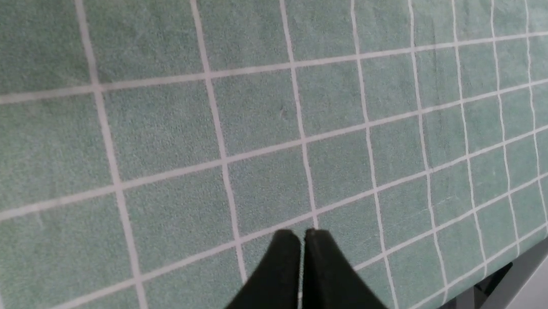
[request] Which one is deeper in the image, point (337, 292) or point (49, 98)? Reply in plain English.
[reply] My answer is point (49, 98).
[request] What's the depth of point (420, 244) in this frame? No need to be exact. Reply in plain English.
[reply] I'd say 0.29 m.
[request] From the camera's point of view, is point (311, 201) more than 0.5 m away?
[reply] Nope.
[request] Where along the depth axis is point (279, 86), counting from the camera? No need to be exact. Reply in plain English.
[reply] The depth is 0.23 m.
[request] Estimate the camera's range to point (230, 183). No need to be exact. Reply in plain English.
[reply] Roughly 0.22 m.
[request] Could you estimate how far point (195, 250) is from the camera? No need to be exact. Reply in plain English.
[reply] About 0.21 m.
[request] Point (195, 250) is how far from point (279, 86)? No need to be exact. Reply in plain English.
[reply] Straight line: 0.09 m.
